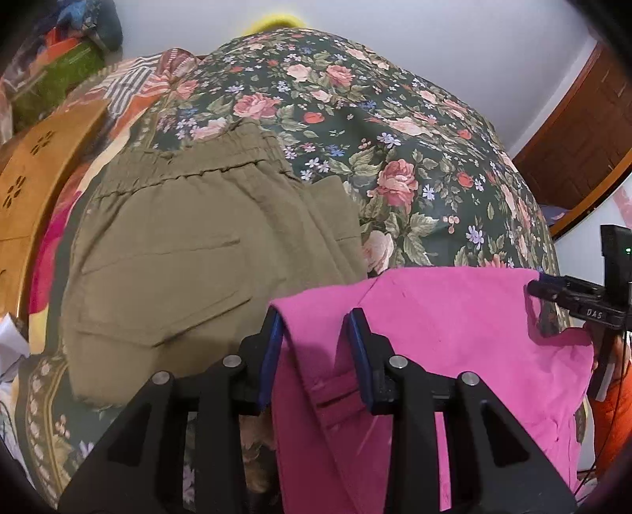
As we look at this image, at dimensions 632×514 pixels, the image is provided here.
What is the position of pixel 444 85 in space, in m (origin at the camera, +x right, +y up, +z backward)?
(0.822, 1.099, -1.124)

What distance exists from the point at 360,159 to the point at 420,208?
81 millimetres

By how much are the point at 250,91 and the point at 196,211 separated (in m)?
0.24

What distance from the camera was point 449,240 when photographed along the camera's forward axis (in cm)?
20.4

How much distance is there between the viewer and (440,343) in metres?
0.12

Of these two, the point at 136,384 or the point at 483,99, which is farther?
the point at 483,99

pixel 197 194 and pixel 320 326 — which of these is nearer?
pixel 320 326

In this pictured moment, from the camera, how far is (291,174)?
0.634 feet

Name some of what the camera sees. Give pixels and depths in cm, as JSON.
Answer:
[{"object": "pink pants", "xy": [454, 336], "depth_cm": 12.7}]

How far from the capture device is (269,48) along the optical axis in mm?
321

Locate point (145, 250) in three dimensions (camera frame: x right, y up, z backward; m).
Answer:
(-0.103, 0.003, -0.119)

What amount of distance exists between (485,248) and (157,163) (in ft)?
1.05

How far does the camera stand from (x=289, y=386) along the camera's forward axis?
0.318 feet

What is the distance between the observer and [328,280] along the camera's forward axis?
0.488ft

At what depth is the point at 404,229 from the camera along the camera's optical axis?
0.634 feet

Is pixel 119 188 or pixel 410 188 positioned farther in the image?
pixel 410 188

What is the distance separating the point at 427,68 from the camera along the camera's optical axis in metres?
1.03
